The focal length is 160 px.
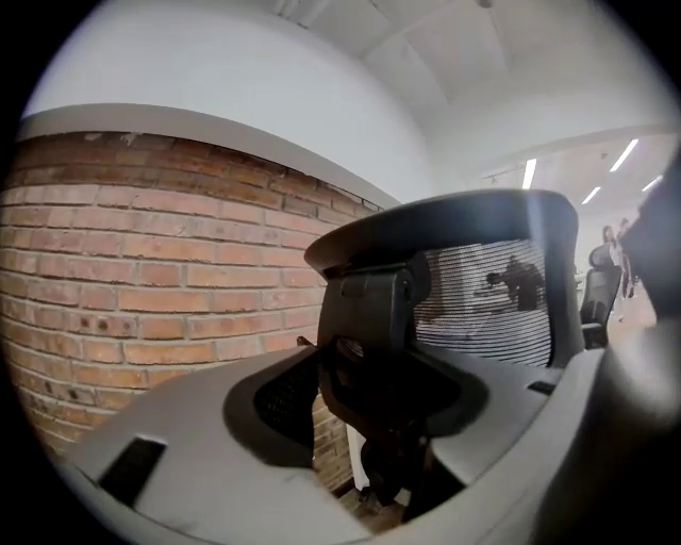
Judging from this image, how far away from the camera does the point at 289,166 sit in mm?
423

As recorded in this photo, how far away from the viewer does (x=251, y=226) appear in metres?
0.38

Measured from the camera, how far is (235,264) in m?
0.34

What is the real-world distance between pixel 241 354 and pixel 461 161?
198.2 centimetres

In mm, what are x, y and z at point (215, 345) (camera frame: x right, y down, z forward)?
(-307, 177, 286)

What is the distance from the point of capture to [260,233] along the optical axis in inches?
15.55

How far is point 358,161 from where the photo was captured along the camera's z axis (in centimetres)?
50.6

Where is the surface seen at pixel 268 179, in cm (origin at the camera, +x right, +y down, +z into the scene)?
(-24.1, -27.0, 41.8)

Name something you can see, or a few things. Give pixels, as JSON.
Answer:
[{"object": "black bracket", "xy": [366, 310]}]

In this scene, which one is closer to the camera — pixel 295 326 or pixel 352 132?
pixel 295 326

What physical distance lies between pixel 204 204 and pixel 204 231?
0.07 metres

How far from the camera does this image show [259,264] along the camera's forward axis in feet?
1.26

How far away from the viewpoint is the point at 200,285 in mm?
286

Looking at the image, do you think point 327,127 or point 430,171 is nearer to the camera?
point 327,127

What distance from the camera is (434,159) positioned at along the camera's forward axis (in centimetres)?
132.2

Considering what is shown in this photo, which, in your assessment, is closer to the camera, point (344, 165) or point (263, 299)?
point (263, 299)

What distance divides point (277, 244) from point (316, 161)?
269 millimetres

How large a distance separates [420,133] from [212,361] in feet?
7.31
